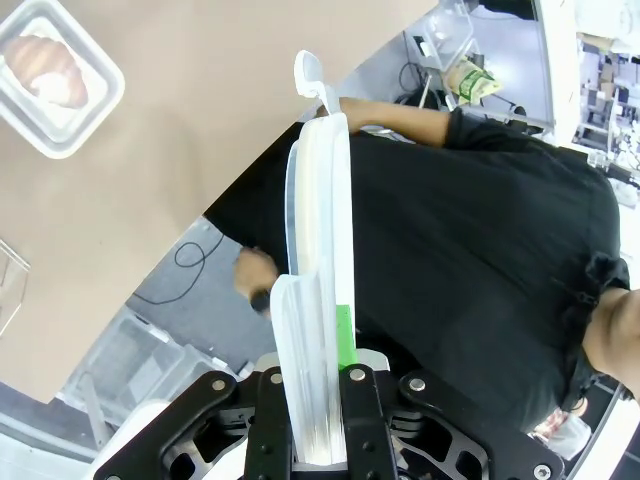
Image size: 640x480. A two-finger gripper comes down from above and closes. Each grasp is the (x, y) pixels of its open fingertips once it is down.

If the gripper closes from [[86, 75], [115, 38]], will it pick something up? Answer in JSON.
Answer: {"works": true}

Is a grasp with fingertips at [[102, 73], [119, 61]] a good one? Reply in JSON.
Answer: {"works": true}

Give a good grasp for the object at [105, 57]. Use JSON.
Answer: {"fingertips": [[94, 68], [113, 51]]}

